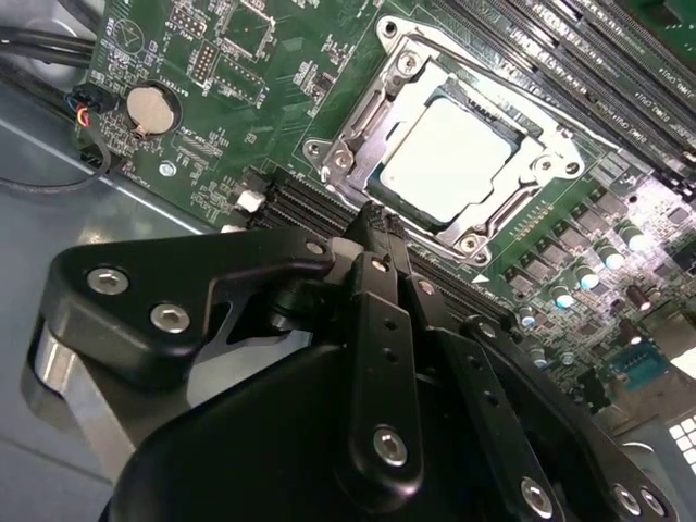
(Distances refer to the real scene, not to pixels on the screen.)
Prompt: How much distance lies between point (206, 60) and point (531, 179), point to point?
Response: 5.6 inches

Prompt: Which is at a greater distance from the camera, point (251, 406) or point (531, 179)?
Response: Point (531, 179)

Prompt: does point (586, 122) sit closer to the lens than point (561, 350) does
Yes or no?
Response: Yes

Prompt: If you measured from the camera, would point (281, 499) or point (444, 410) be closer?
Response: Point (281, 499)

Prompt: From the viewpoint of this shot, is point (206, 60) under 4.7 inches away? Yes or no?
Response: No

